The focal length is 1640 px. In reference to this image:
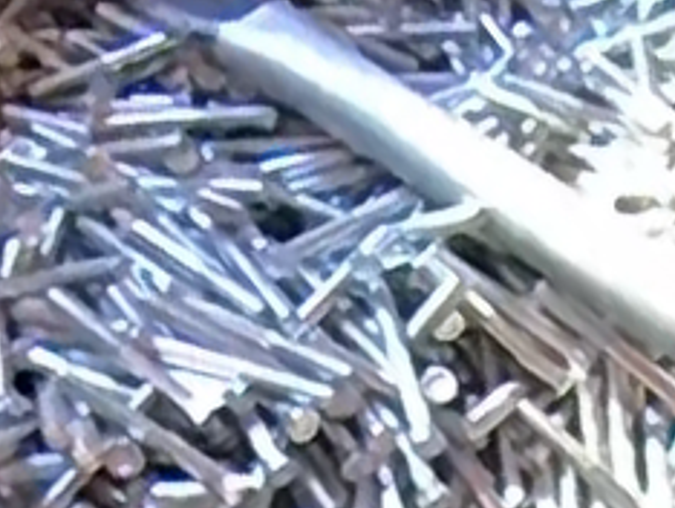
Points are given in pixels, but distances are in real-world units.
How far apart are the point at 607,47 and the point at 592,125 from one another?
0.128 ft

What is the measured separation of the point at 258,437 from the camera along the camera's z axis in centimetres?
43.9

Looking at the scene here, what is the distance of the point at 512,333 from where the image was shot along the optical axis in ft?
1.561

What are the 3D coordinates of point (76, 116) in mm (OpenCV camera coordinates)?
(-82, -43, 527)

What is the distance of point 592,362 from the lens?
475 mm

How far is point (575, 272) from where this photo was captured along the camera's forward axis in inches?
17.92

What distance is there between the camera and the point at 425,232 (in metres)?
0.477

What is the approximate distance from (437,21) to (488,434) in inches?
9.07

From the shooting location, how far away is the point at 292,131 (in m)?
0.523

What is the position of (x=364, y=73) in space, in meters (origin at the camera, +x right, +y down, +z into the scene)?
(0.008, -0.054, 0.493)

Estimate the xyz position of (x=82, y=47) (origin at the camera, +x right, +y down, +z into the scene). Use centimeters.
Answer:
(-8.5, -6.9, 55.7)

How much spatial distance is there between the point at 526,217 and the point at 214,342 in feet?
0.310

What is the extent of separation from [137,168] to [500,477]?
144 millimetres

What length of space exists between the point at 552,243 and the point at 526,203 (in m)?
0.015

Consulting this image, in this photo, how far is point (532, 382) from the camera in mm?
479

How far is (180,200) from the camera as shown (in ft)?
1.630

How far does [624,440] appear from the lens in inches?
18.50

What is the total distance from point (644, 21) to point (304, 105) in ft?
0.469
